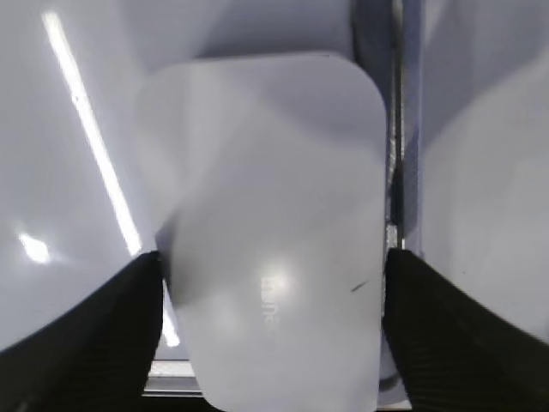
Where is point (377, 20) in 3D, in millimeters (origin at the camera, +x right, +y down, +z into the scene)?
(31, -53, 131)

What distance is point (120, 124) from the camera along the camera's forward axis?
0.162 meters

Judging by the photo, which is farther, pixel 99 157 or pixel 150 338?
pixel 99 157

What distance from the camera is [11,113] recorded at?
165 mm

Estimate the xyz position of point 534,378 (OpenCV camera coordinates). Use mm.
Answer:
(39, 28, 64)

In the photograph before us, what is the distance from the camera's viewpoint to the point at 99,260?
0.652 ft

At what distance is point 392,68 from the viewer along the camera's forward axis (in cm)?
13.8

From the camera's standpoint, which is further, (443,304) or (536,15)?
(536,15)

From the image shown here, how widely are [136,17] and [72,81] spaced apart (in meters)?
0.036

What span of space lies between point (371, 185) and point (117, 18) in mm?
102

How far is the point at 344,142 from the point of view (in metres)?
0.100

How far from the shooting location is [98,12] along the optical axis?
0.464 feet

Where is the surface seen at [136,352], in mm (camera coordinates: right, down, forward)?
(-32, 37, 97)

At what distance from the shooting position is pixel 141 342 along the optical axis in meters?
0.100

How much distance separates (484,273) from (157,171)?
0.482 feet

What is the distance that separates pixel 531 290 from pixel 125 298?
17.1 centimetres

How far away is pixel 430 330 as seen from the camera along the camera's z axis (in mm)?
90

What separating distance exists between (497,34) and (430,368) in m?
0.103

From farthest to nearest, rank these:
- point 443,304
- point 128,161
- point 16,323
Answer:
point 16,323, point 128,161, point 443,304

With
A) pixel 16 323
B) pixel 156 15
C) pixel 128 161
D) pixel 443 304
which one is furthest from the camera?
pixel 16 323

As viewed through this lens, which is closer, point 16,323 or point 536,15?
point 536,15

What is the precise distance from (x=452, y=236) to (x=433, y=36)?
81 mm

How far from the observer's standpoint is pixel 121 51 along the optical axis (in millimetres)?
147
